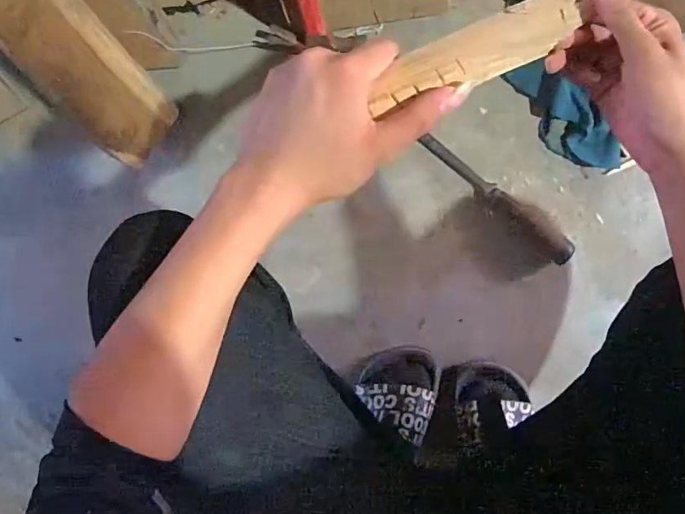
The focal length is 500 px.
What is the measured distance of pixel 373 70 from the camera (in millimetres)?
270

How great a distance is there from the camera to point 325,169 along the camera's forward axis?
0.28 meters

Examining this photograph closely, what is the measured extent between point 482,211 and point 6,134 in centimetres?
85.9

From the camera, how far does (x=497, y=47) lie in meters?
0.26

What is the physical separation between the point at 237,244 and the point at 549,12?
0.734 feet

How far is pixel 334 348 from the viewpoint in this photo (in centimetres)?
71.7

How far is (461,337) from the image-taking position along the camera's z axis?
0.69 metres

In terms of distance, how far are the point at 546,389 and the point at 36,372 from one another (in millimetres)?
919

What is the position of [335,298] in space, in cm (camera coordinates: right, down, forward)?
(-1.0, 5.9, 70.4)

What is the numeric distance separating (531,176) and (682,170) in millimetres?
406

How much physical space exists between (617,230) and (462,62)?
47.4 centimetres

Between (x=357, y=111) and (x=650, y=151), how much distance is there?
0.17 m

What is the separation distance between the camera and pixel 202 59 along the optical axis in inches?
27.11

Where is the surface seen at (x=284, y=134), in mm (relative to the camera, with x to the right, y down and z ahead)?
(-33, -68, 274)

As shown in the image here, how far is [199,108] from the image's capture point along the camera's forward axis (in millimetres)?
721

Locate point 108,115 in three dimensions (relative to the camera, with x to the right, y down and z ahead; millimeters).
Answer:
(-303, -173, 573)

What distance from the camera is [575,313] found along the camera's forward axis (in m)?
0.65

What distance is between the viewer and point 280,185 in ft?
0.92
